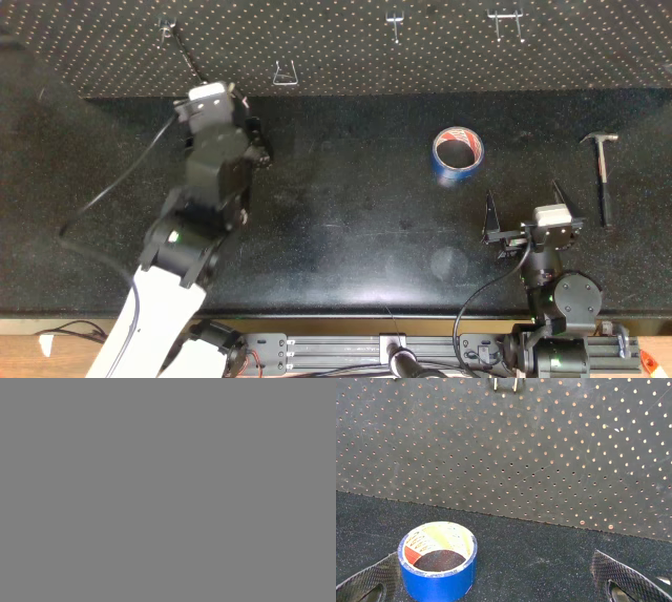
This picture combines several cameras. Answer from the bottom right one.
1. I need to point straight at the tape roll at (x=438, y=560). How much left/right, how much up/down?
Left by 83 mm, then down by 145 mm.
2. What is the remaining forward travel for the fingers to reach the tape roll at (x=438, y=560)?
Around 130 mm.
